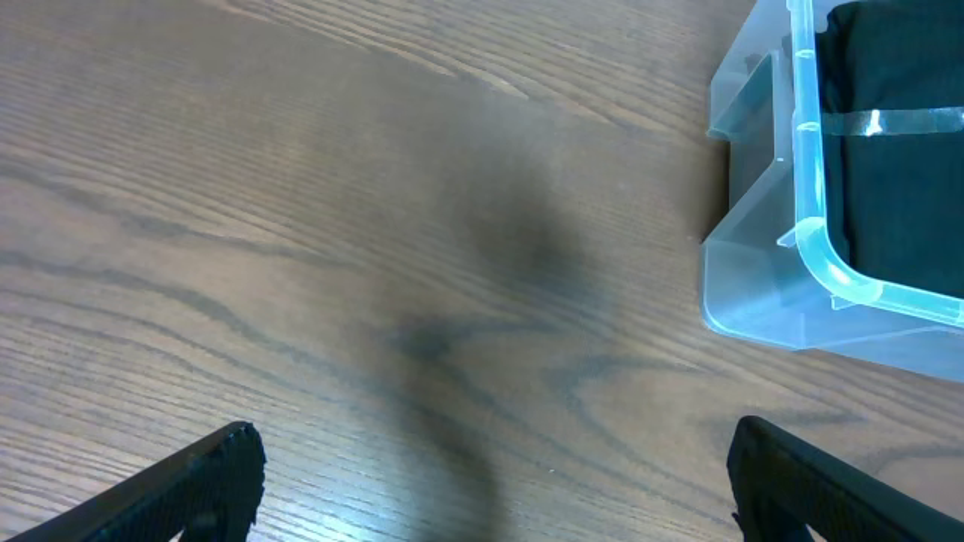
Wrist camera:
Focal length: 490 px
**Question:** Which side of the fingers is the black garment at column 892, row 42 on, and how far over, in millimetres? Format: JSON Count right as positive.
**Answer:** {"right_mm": 211}

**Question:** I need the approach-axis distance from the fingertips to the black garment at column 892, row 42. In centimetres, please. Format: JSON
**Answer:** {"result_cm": 20.7}

